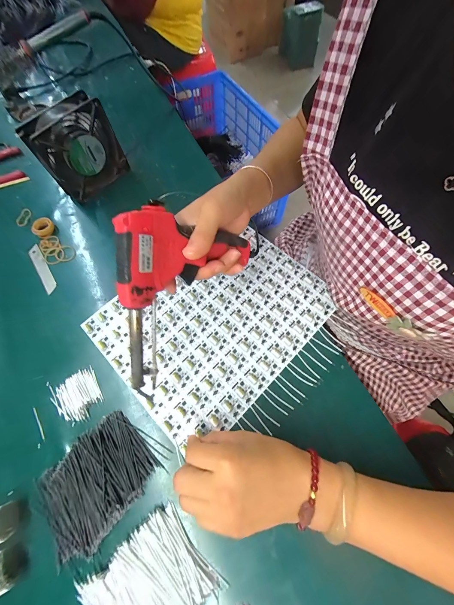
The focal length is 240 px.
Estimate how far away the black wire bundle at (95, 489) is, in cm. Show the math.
Opposite edges: (156, 441), (58, 565)
Actual size: about 17.6 cm
Size in the image = sqrt((156 - 58)^2 + (565 - 441)^2) = 158 px
Depth = focal length * actual size / size in the image = 240 * 17.6 / 158 = 26.7 cm
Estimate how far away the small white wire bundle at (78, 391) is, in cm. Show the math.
Opposite edges: (50, 400), (97, 379)
Actual size: about 6.5 cm
Size in the image = sqrt((97 - 50)^2 + (400 - 379)^2) = 51 px
Depth = focal length * actual size / size in the image = 240 * 6.5 / 51 = 30.6 cm
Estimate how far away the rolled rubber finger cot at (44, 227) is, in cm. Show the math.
Opposite edges: (31, 228), (55, 227)
Actual size: about 4.2 cm
Size in the image = sqrt((55 - 31)^2 + (228 - 227)^2) = 24 px
Depth = focal length * actual size / size in the image = 240 * 4.2 / 24 = 42.0 cm
